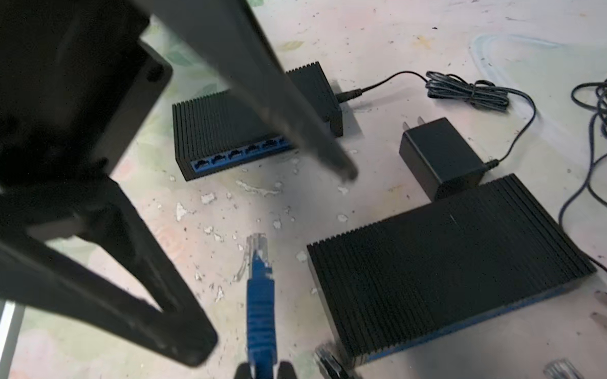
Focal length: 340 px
estimated depth of point [115, 136]: 12 centimeters
depth at point [518, 150]: 29 centimeters
point [513, 79] camera range: 33 centimeters
farther-by point [519, 267] vs point [1, 76]: 14 centimeters
point [19, 299] or point [361, 2] in front: point [19, 299]
point [519, 267] / point [361, 2] distance: 32 centimeters
